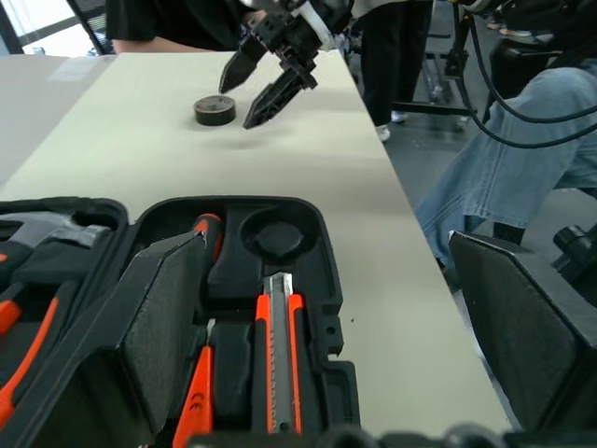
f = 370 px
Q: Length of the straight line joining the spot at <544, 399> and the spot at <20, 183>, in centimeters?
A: 43.4
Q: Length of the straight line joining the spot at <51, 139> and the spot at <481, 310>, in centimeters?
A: 48.2
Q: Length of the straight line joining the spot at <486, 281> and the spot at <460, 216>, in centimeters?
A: 94.9
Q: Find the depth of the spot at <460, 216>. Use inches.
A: 37.7
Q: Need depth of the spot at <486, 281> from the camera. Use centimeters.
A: 8.5
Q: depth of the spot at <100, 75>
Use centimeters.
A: 57.0
